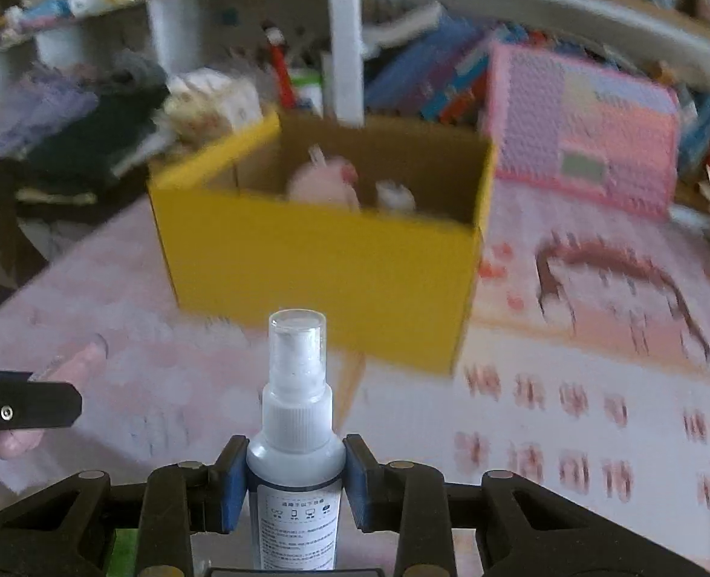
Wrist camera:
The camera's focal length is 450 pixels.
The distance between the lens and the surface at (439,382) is 32 cm.
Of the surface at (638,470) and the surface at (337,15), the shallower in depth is the surface at (638,470).
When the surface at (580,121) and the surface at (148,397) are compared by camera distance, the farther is the surface at (580,121).
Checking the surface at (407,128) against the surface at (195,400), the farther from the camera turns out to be the surface at (407,128).
